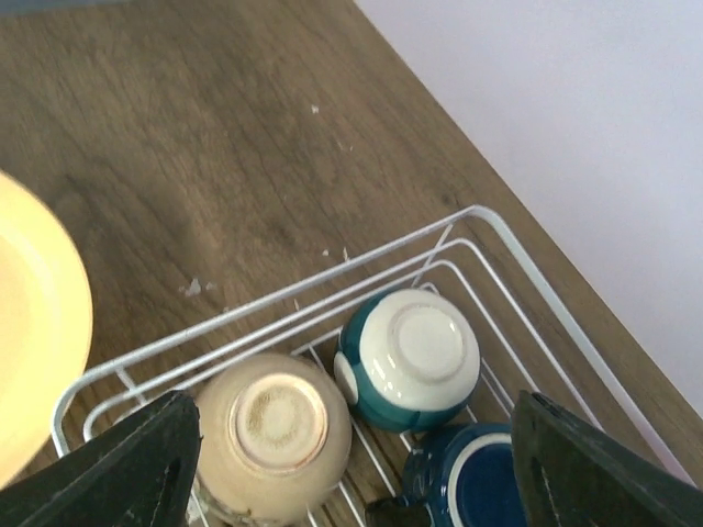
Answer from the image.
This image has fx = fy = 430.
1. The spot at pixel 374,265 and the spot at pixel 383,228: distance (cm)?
4.4 cm
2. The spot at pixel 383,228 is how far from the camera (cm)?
Maybe 43.7 cm.
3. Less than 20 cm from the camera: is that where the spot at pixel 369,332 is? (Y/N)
N
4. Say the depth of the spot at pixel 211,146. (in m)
Roughly 0.422 m from the viewpoint.
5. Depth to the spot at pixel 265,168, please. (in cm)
Estimated at 42.8 cm.
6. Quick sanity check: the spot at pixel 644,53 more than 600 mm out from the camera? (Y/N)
N
